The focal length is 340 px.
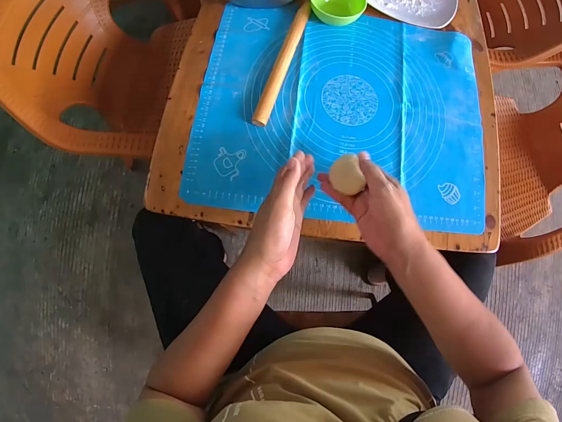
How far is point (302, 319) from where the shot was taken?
627 millimetres

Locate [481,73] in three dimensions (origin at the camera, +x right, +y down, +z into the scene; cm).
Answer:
(39.0, -26.7, 53.5)

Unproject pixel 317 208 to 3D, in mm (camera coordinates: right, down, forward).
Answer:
(53, -3, 490)

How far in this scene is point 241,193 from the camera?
497 mm

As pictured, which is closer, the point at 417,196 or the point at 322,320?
the point at 417,196

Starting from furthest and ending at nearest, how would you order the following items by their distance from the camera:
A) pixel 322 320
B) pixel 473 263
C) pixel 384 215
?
pixel 322 320, pixel 473 263, pixel 384 215

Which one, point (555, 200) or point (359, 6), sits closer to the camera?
point (359, 6)

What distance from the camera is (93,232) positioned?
1079 mm

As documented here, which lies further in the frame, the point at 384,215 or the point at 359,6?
the point at 359,6

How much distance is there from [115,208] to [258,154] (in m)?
0.815

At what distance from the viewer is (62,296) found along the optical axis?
105.4 cm

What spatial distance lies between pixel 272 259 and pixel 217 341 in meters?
0.122

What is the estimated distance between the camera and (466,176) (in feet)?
1.646

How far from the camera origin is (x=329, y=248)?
3.531 feet

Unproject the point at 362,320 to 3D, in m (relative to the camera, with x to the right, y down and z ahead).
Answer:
(0.149, 0.207, 0.596)

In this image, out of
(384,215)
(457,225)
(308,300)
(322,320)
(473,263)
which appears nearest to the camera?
(384,215)

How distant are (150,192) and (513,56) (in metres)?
0.899

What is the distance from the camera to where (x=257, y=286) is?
36.8cm

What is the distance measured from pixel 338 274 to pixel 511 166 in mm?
649

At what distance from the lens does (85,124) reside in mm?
1144

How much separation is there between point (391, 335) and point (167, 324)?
0.391 meters

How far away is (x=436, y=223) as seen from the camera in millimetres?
491

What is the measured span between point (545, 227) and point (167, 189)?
142.2cm
